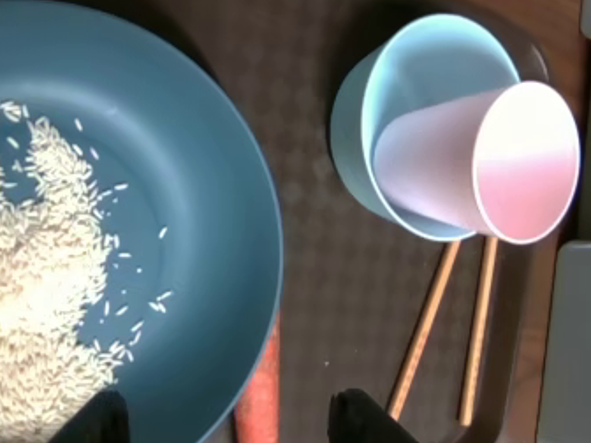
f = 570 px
With the camera turned upside down around its lens axis, which side of the cup would the orange carrot be on, left or right?
Answer: Right.
To make space for a caption beside the cup, away from the orange carrot, should the image be padded on the right or left edge?
Answer: Right.
If paint floods the photo upward from the bottom, does the cup stay clear of it longer than the orange carrot?
Answer: Yes.
